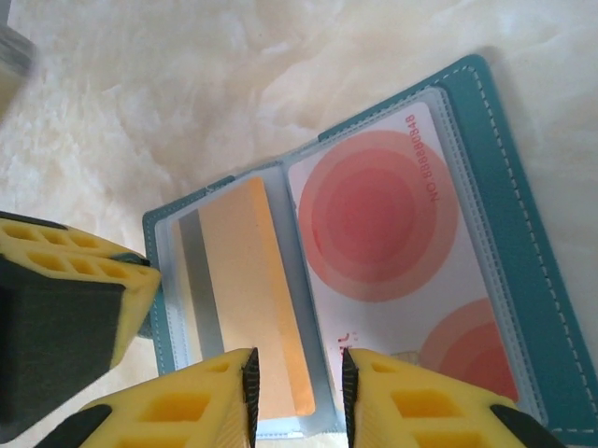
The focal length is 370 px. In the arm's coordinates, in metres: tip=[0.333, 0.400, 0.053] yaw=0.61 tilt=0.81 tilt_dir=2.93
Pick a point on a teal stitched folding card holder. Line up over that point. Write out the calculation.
Teal stitched folding card holder: pixel (486, 206)
Where the gripper would land: (357, 345)
Error right in the image: about 0.040 m
Error up in the image: about 0.042 m
Image right, in the arm's axes = (cos(yaw), sin(yaw)) = (cos(0.61), sin(0.61)) = (0.820, 0.573)
Image up, in the arm's axes = (-sin(yaw), cos(yaw)) = (-0.573, 0.820)
Move = error right * image right + error up * image up = 0.040 * (0.820, 0.573) + 0.042 * (-0.573, 0.820) = (0.009, 0.057) m
Target = tip + move = (0.333, 0.400) + (0.009, 0.057) = (0.342, 0.457) m
Distance to move = sqrt(0.009^2 + 0.057^2) = 0.058 m
Lined up before moving (within 0.02 m)? 0.058 >= 0.02, so no
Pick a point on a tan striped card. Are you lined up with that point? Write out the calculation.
Tan striped card: pixel (257, 281)
Where the gripper would land: (357, 345)
Error right in the image: about -0.036 m
Error up in the image: about 0.020 m
Image right, in the arm's axes = (cos(yaw), sin(yaw)) = (cos(0.61), sin(0.61)) = (0.820, 0.573)
Image up, in the arm's axes = (-sin(yaw), cos(yaw)) = (-0.573, 0.820)
Move = error right * image right + error up * image up = -0.036 * (0.820, 0.573) + 0.020 * (-0.573, 0.820) = (-0.041, -0.004) m
Target = tip + move = (0.333, 0.400) + (-0.041, -0.004) = (0.292, 0.396) m
Distance to move = sqrt((-0.041)^2 + (-0.004)^2) = 0.041 m
Lined up (within 0.02 m)? 0.041 >= 0.02, so no
